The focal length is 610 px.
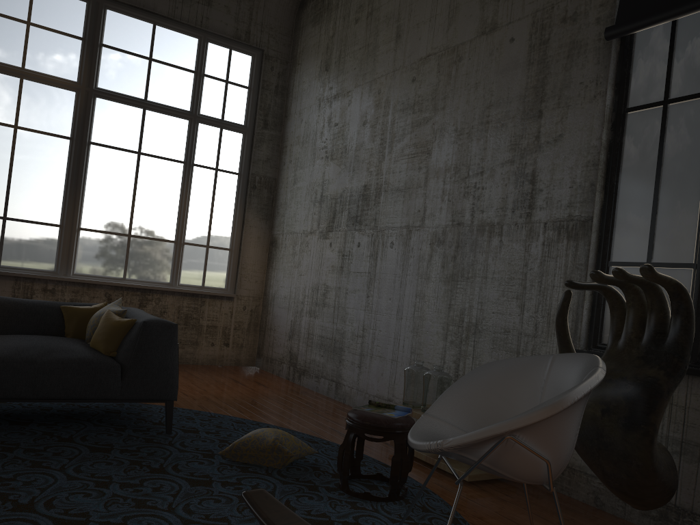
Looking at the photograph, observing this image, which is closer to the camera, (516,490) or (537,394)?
(537,394)

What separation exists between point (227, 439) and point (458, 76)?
3.66 m

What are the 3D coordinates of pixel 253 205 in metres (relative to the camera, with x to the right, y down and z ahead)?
(-1.32, -1.05, 8.31)

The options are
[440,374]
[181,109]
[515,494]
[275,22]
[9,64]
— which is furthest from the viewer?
[275,22]

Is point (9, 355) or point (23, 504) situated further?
point (9, 355)

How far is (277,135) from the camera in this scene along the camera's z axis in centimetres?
846

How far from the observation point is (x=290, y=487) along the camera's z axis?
11.7ft

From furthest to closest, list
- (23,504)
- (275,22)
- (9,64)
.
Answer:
(275,22)
(9,64)
(23,504)

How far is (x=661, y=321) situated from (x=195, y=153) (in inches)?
248

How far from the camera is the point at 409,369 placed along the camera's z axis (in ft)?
15.3

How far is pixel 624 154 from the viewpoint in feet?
13.3

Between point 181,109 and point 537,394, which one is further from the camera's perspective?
point 181,109

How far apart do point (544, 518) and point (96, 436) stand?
9.72 ft

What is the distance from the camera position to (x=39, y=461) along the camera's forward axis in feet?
11.5

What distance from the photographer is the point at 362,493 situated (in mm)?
3500

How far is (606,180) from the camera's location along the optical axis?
4112 millimetres

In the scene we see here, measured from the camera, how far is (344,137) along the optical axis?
702 cm

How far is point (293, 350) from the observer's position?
7525 mm

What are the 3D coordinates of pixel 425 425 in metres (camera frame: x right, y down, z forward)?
(0.35, 0.67, 2.84)

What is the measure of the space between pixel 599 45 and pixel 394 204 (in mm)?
2415

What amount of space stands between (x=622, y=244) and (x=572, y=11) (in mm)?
1783

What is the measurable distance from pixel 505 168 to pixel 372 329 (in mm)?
2152

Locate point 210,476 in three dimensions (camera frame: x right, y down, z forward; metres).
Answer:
(-0.83, 1.16, 3.61)
